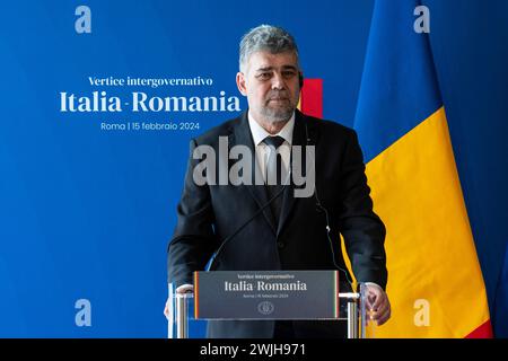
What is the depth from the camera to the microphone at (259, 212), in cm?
510.5
